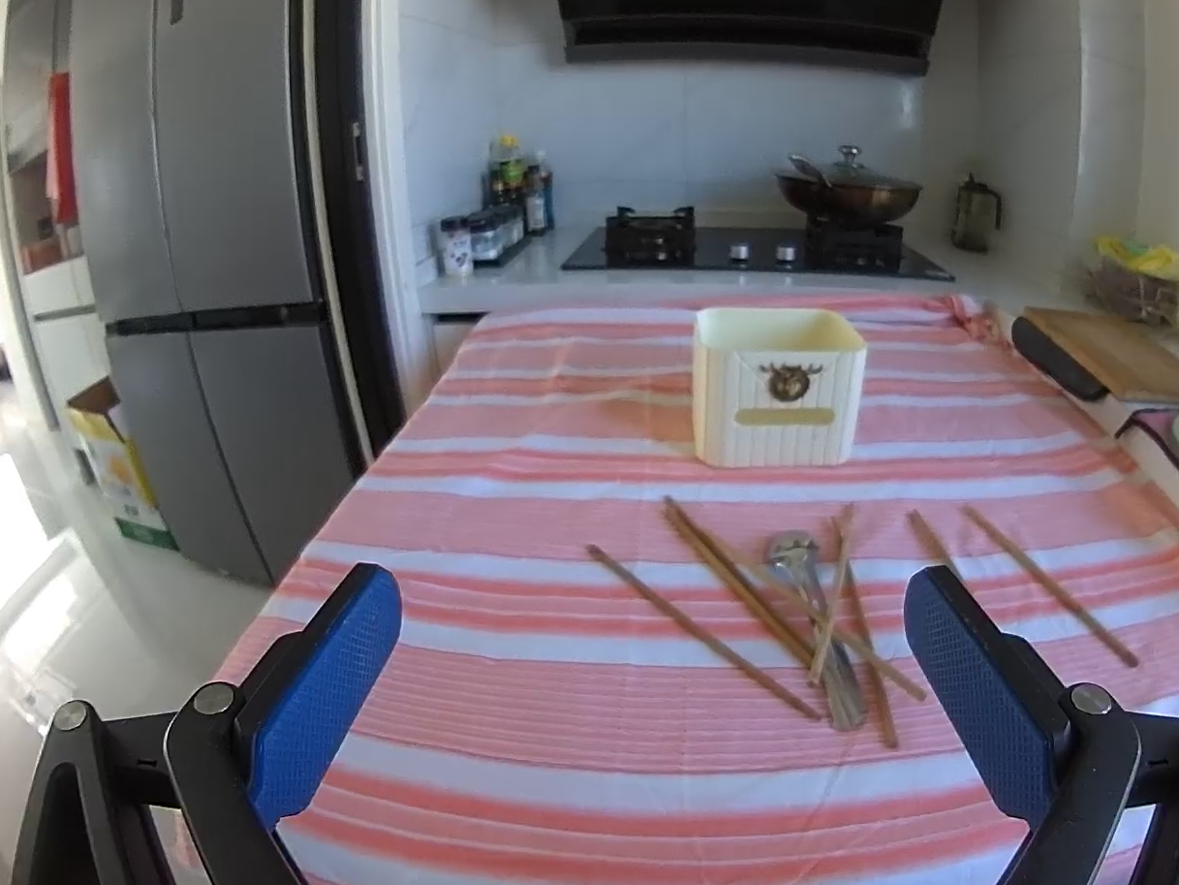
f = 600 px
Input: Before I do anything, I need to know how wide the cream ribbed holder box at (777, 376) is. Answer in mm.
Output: Approximately 164 millimeters
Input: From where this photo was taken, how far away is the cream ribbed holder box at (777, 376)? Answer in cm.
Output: Approximately 54.5 centimeters
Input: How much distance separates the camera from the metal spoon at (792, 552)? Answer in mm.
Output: Approximately 471 millimeters
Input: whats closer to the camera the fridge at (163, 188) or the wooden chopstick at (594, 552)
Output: The wooden chopstick
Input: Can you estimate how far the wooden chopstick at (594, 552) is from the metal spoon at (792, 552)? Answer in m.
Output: Approximately 0.163 meters
